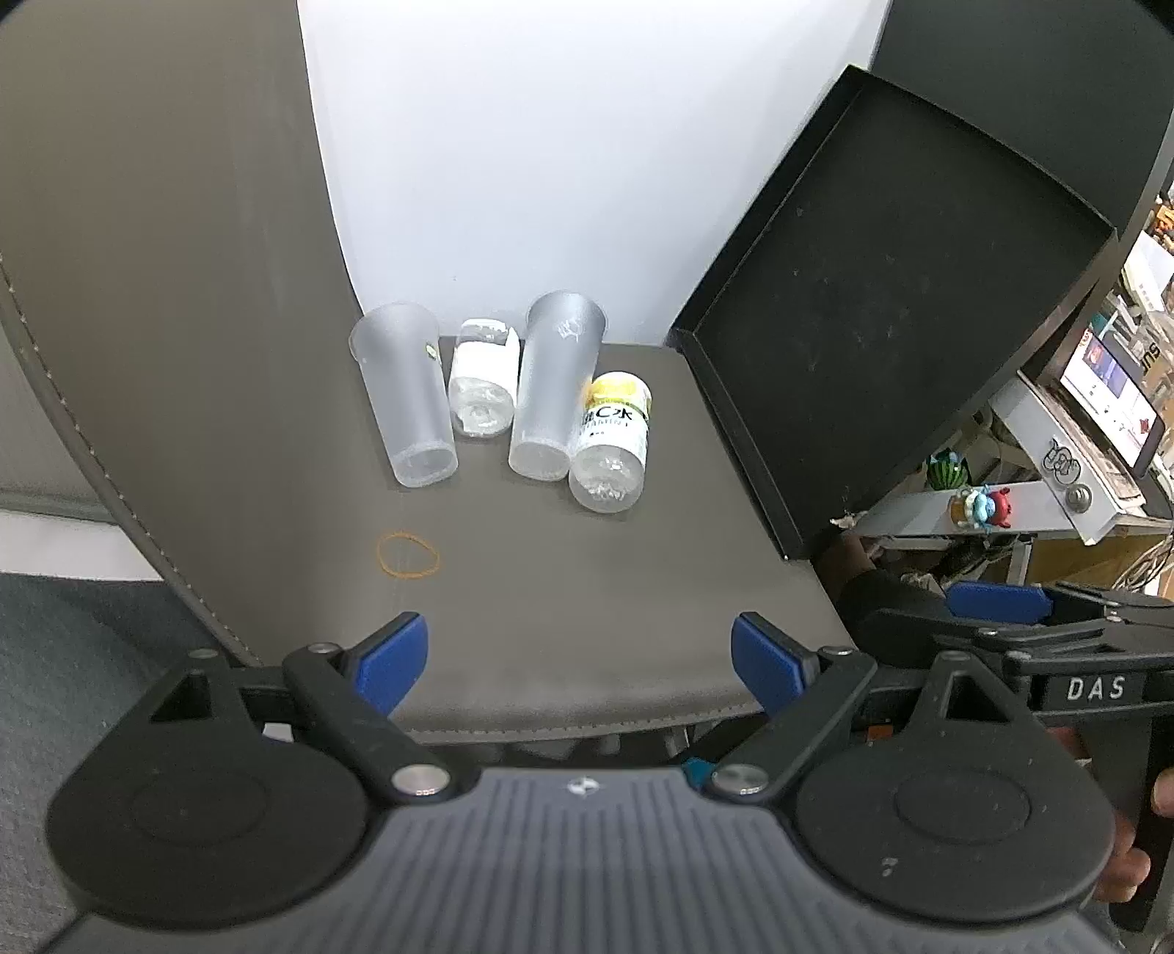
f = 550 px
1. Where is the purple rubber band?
The band is orange-yellow, not purple; it's on the grey seat.
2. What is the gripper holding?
Nothing
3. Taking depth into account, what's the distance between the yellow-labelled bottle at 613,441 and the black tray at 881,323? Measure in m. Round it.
About 0.27 m
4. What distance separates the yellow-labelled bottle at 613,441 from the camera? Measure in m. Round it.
About 0.44 m
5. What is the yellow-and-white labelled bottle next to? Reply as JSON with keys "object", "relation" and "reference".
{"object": "yellow-and-white labelled bottle", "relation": "next to", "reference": "translucent plastic cup"}
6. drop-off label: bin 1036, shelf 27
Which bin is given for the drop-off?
The drop-off bin is 1036.
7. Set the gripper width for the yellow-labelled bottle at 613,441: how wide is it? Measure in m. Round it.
About 0.06 m
